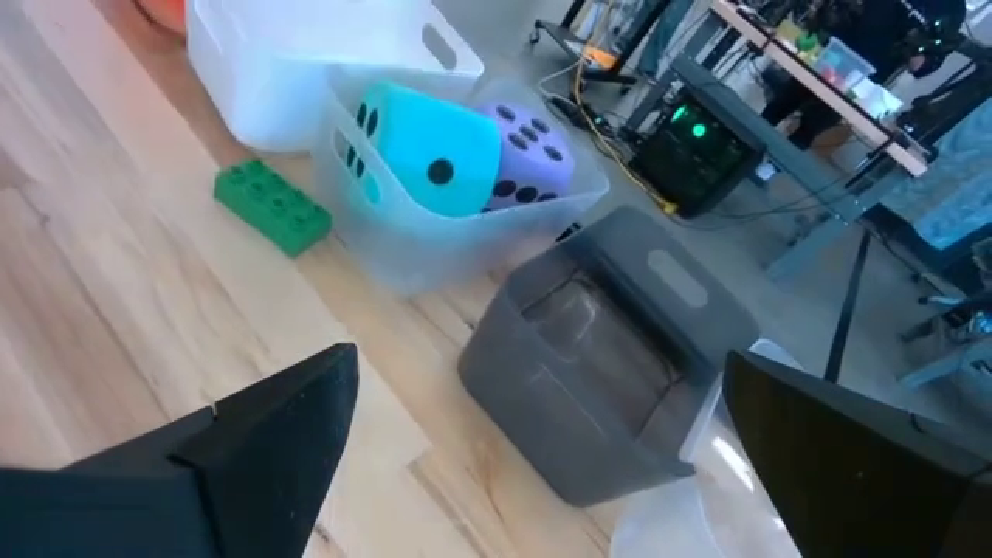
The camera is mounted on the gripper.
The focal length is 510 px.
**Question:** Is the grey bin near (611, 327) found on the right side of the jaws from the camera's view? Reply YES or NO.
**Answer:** YES

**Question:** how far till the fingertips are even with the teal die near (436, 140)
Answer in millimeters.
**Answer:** roughly 211mm

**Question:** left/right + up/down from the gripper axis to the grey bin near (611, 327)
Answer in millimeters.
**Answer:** right by 83mm; down by 127mm

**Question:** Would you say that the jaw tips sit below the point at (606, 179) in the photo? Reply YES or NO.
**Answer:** YES

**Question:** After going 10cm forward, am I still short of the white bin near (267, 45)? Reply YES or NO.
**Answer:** YES

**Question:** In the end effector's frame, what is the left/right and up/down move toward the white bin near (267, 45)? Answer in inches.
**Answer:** left by 5.7in; up by 3.2in

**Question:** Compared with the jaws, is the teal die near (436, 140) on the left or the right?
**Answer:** left

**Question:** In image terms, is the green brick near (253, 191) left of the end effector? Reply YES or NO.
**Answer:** YES

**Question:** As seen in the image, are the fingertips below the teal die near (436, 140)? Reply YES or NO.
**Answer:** YES

